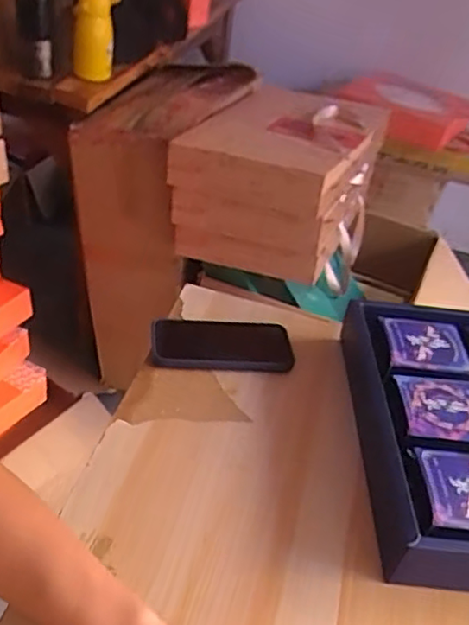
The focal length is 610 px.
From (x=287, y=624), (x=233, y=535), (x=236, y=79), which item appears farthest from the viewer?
(x=236, y=79)

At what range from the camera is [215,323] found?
749mm

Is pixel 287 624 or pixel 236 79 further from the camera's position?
pixel 236 79

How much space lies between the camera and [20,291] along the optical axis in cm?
141.1

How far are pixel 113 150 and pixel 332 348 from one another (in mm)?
785

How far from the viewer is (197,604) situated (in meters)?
0.45

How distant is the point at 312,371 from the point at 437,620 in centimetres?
31.5

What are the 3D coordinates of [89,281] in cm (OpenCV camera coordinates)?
(-38.8, -6.8, 163.2)

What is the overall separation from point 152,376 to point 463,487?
330 millimetres

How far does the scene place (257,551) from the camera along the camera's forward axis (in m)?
0.50

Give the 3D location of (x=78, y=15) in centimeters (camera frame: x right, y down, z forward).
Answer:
(-31.7, -55.5, 133.6)

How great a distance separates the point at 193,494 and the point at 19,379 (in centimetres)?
102.6

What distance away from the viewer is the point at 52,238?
91.25 inches

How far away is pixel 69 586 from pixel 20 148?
7.298 ft

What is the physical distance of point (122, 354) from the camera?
5.547 ft

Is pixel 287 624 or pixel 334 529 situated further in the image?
pixel 334 529

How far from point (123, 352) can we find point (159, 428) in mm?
1109

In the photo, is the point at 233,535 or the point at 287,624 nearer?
the point at 287,624

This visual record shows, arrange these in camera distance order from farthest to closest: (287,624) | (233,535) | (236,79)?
(236,79) > (233,535) > (287,624)

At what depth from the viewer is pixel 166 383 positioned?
66.0cm

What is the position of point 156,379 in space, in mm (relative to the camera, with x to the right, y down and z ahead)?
(-87, 77, 661)

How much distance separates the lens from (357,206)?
1615 mm

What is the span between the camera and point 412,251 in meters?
1.82
